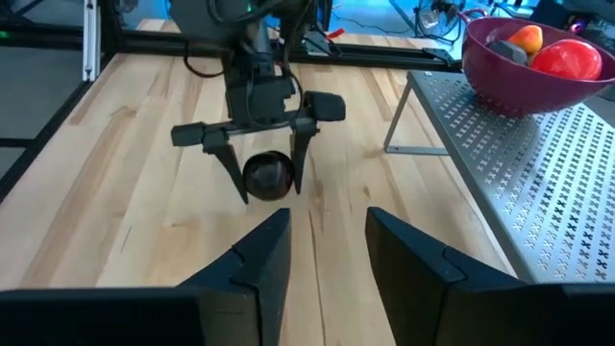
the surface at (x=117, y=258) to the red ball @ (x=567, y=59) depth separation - 4.5 cm
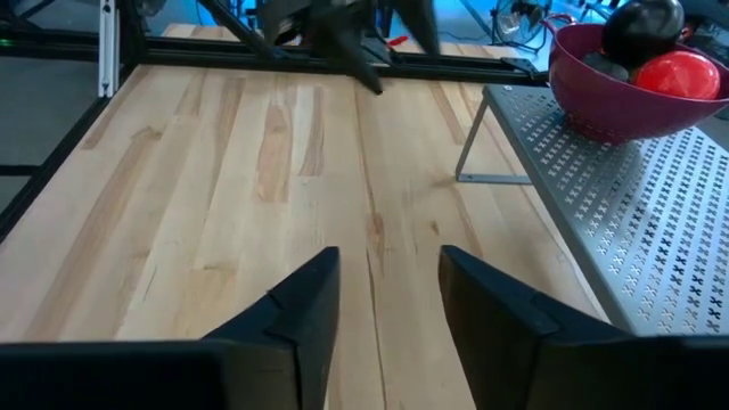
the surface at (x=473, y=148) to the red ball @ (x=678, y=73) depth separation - 28.2 cm
